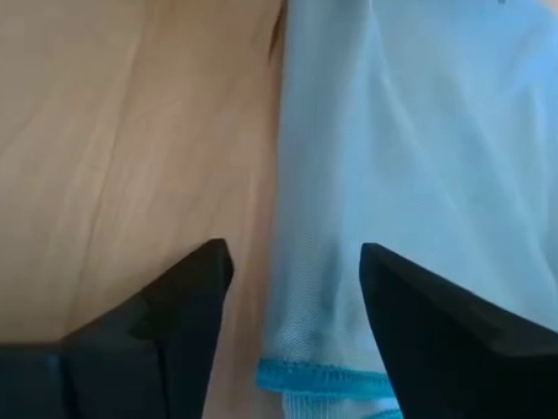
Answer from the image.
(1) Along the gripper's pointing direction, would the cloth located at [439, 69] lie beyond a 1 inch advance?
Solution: yes
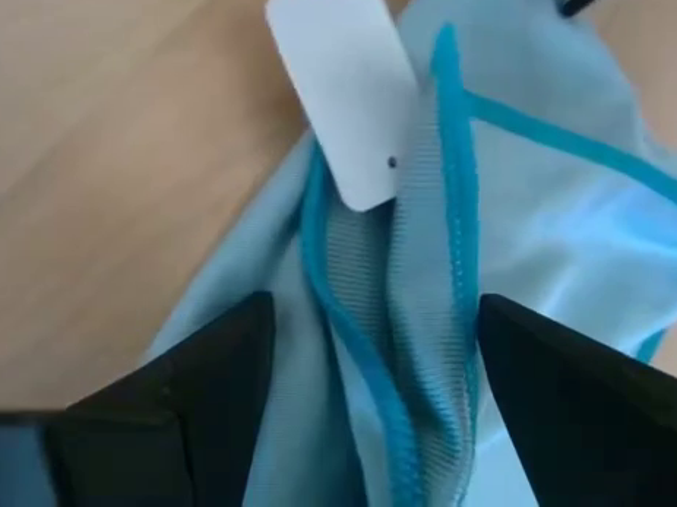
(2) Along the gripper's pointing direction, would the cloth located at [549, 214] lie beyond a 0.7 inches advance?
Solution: yes
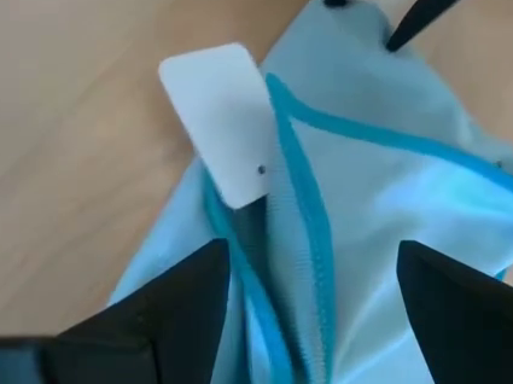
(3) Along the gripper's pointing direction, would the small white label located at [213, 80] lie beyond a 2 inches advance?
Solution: no
